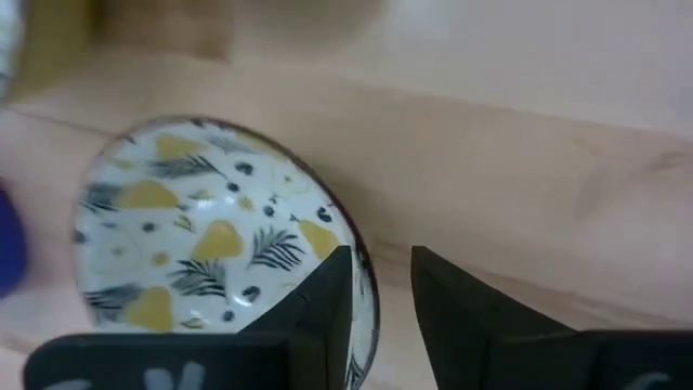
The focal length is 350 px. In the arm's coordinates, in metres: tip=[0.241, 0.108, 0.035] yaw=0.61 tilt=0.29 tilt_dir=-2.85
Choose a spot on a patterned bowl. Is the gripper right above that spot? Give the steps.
Patterned bowl: pixel (210, 221)
Going straight down, the gripper lands at: (400, 214)
Gap right in the image ~ -0.089 m
Gap up in the image ~ -0.010 m
Image right, in the arm's axes = (cos(yaw), sin(yaw)) = (cos(0.61), sin(0.61)) = (0.820, 0.573)
Image up, in the arm's axes = (-sin(yaw), cos(yaw)) = (-0.573, 0.820)
Move = gap right * image right + gap up * image up = -0.089 * (0.820, 0.573) + (-0.010) * (-0.573, 0.820) = (-0.067, -0.059) m
Goal = tip + move = (0.241, 0.108) + (-0.067, -0.059) = (0.174, 0.049) m
Distance to move = sqrt((-0.067)**2 + (-0.059)**2) = 0.089 m
Lined up (within 0.02 m)? 0.089 >= 0.02, so no
